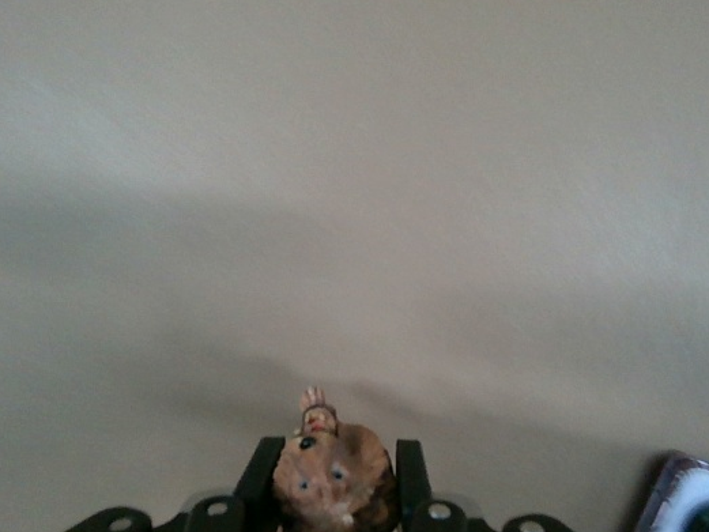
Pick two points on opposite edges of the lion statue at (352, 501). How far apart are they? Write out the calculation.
True size ≈ 3.0 cm
Opposite edges: (277, 499), (397, 503)
Apparent size = √((397 − 277)² + (503 − 499)²) = 120 px
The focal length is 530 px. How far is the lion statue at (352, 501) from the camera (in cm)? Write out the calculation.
Distance = focal length × true size / apparent size = 530 × 3.0 / 120 = 13.2 cm
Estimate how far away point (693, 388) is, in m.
0.21
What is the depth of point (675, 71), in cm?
20.0
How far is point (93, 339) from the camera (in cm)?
22.6
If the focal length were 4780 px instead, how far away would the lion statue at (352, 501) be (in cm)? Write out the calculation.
Distance = focal length × true size / apparent size = 4780 × 3.0 / 120 = 119.5 cm
